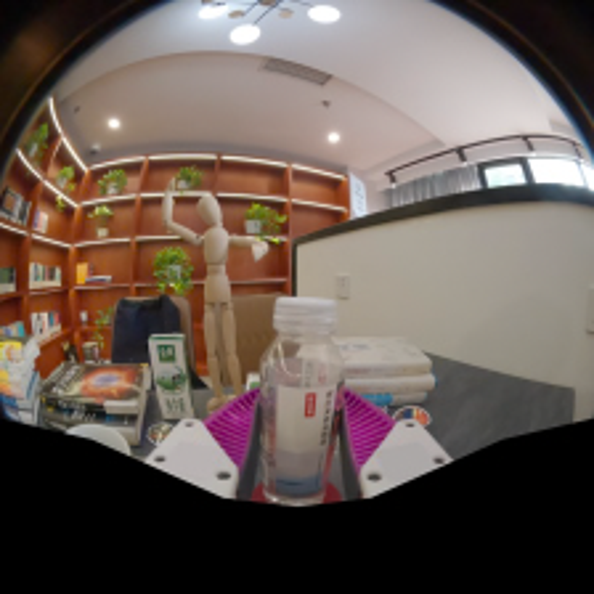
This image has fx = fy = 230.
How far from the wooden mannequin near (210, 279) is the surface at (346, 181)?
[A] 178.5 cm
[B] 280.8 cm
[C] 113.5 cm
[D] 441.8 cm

[B]

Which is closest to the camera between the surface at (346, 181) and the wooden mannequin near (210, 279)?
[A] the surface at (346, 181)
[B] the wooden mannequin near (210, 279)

[B]

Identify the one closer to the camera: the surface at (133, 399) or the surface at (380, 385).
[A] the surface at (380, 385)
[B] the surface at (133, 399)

[B]

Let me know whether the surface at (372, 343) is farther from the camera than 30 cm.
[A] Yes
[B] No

[A]

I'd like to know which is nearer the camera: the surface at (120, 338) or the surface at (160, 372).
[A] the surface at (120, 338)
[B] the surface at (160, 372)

[B]

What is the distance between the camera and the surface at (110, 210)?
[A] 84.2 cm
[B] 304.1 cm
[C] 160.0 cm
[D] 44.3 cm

[C]

